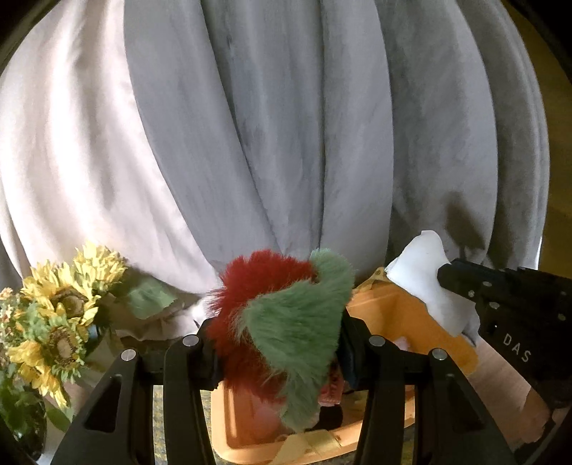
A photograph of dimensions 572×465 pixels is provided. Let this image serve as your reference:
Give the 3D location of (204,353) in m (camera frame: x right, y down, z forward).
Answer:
(-0.031, 0.043, 0.075)

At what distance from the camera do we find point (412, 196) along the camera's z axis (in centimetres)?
30.5

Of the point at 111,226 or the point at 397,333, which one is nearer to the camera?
the point at 111,226

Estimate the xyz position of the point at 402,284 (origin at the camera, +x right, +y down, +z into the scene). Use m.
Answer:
(0.084, 0.029, 0.139)

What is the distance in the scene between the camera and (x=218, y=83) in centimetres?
18.4

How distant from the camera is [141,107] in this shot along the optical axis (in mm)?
211

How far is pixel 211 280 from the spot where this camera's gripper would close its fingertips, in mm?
302

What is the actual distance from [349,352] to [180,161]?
0.262 m

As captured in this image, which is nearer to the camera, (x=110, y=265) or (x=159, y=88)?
(x=159, y=88)

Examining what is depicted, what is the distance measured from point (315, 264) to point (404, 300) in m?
0.265

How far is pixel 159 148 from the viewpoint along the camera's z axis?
23.3 centimetres

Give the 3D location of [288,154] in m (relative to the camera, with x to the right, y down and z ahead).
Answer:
(0.006, -0.110, 0.257)

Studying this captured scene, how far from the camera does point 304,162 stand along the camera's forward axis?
27.6cm

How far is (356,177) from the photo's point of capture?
251 mm

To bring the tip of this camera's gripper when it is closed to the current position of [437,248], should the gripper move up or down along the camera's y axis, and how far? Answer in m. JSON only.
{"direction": "up", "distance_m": 0.030}

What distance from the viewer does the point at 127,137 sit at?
250mm

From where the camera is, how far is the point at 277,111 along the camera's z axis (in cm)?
22.3

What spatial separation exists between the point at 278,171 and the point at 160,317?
384 mm

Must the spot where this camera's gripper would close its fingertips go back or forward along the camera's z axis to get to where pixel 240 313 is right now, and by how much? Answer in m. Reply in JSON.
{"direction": "back", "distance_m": 0.050}

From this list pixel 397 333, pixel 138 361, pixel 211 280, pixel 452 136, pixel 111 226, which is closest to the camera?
pixel 138 361

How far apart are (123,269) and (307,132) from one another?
12.55 inches

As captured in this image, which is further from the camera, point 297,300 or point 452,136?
point 452,136

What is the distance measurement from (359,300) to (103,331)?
1.198ft

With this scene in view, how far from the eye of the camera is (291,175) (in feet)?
0.887

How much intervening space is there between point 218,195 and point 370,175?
0.617ft

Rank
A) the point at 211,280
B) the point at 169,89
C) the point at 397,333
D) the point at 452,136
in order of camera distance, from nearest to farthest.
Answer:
the point at 169,89 < the point at 452,136 < the point at 397,333 < the point at 211,280

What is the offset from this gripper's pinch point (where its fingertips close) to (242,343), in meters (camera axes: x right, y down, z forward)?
(-0.016, 0.004, -0.052)
